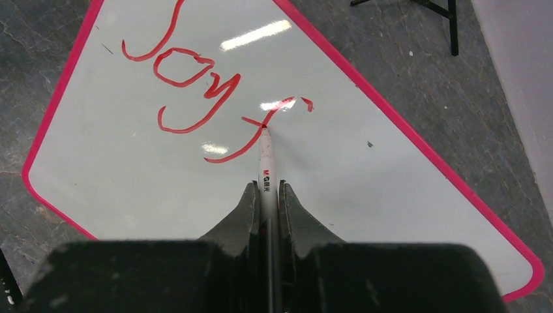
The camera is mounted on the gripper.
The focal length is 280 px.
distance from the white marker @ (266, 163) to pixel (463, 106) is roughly 41.9 cm
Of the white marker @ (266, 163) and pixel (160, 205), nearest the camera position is the white marker @ (266, 163).
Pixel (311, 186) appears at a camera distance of 19.7 cm.
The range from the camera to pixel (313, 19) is 37.8 cm.
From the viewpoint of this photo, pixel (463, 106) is 43.7 cm away.
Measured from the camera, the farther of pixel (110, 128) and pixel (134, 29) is pixel (110, 128).
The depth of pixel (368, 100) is 16.5 cm.
